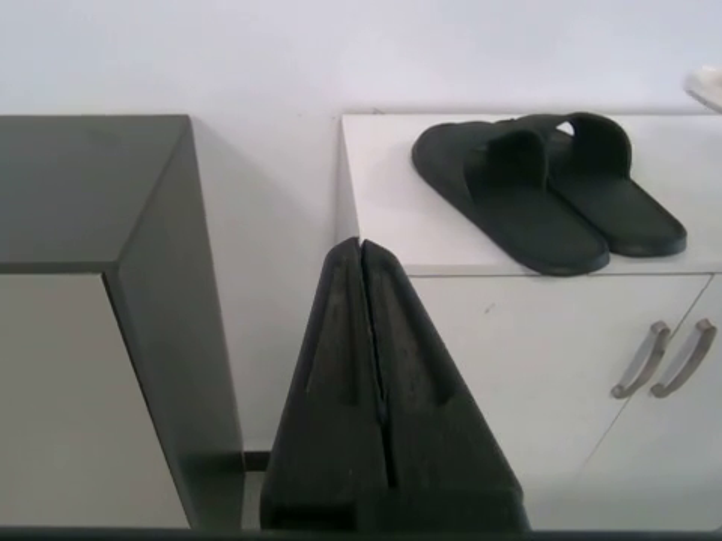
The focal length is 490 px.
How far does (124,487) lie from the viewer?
0.466m

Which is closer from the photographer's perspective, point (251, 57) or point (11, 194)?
point (11, 194)

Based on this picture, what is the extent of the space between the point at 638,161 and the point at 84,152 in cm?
50.3

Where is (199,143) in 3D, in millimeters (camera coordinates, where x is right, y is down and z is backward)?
(-176, -138, -521)

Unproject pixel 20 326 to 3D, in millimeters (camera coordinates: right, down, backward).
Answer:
(-236, 39, -317)

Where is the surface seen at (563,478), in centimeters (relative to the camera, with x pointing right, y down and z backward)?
(21.1, 22.0, -52.9)

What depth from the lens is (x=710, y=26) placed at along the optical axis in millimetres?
527

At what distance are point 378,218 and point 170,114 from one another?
10.96 inches

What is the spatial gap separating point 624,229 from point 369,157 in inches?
8.37

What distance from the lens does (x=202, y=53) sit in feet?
1.530

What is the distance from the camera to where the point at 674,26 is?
0.521m

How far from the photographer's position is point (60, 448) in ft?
1.356

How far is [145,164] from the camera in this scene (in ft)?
1.318

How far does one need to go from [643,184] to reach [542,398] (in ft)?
0.670

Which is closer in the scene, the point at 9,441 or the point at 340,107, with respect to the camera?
the point at 9,441

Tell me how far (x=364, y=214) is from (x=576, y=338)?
18.7cm

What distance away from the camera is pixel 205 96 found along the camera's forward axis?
1.613 ft

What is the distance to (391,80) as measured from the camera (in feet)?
1.675

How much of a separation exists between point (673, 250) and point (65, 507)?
604 millimetres

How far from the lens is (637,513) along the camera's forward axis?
602 mm

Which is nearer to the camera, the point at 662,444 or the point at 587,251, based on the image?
the point at 587,251
